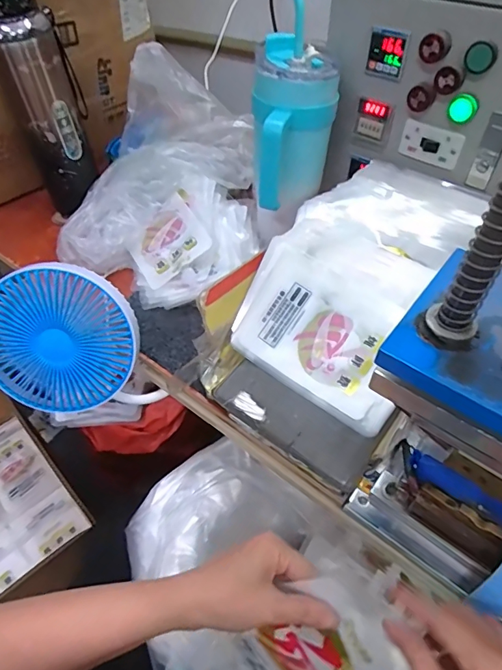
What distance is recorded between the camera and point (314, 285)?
1.639ft

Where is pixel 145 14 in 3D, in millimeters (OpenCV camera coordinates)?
(-190, -575, 783)

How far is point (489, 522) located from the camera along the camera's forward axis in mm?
361

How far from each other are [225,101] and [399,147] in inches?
17.27

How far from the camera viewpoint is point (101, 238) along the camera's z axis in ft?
1.95

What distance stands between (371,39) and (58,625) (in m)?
0.64

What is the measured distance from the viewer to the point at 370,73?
532 mm

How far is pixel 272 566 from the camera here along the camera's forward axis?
34.2cm

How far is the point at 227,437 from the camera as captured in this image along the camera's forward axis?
1.942ft

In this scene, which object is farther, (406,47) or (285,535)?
(285,535)

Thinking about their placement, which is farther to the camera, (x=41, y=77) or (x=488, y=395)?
(x=41, y=77)

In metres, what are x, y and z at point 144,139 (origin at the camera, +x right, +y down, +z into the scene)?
(-0.174, -0.318, 0.710)

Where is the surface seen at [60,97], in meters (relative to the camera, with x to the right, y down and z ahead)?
(-0.272, -0.340, 0.624)

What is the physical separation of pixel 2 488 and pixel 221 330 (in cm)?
67.8

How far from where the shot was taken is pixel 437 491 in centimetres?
37.7

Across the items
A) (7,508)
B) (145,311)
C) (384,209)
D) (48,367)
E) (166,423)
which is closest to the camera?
(48,367)

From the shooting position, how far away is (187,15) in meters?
0.93

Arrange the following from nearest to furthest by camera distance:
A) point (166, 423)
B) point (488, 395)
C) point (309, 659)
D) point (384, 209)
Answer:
point (488, 395) → point (309, 659) → point (384, 209) → point (166, 423)

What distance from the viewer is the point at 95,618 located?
0.30 metres

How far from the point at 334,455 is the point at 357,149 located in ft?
1.36

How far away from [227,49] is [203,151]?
0.28 m

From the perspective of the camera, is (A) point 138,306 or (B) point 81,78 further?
(B) point 81,78

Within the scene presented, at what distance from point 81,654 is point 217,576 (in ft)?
0.33
